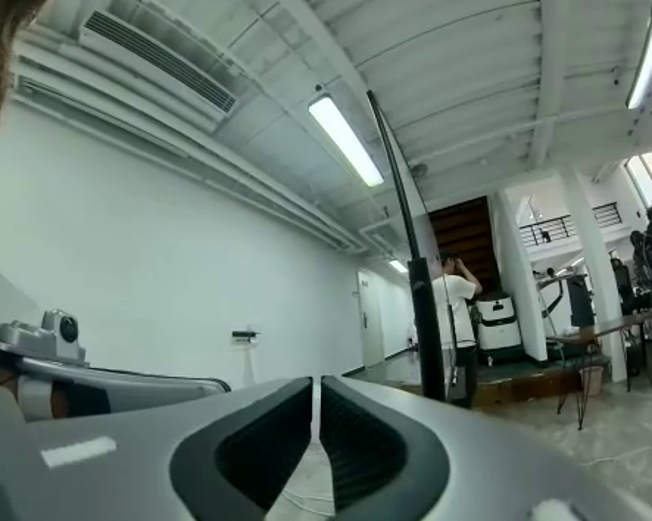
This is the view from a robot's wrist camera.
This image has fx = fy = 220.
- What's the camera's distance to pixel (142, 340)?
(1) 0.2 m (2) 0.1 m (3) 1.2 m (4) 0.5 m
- (3)
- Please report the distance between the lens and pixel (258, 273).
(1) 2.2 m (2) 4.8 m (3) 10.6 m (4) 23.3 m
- (1)
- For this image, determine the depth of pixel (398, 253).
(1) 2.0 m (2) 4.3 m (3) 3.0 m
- (2)
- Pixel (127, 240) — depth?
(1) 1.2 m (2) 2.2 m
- (1)
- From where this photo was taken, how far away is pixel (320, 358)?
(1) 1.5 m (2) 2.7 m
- (2)
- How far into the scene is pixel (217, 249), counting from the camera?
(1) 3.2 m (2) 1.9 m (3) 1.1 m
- (2)
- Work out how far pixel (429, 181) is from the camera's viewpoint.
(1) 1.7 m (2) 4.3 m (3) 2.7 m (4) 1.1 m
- (3)
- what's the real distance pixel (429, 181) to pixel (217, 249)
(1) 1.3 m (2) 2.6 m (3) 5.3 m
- (2)
